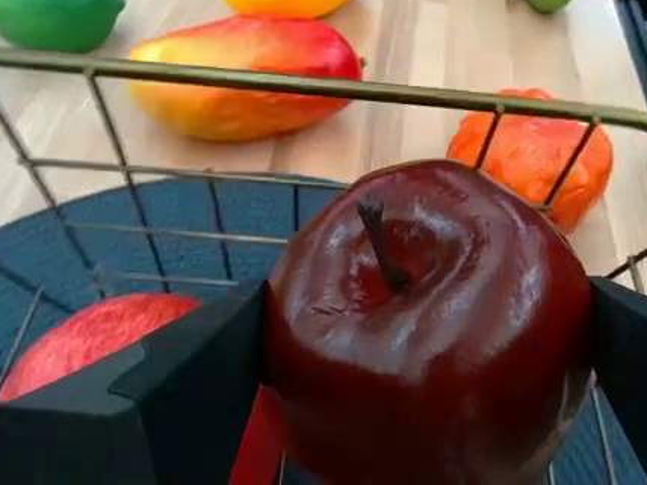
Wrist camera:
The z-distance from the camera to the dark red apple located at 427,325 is 8 cm.
